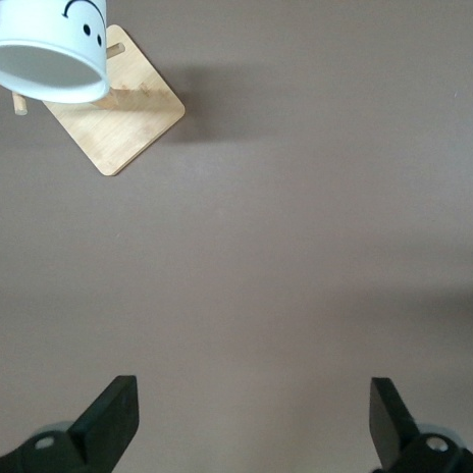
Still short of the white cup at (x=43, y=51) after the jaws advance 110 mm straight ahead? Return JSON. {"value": true}
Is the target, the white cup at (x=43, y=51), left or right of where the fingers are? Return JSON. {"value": "left"}
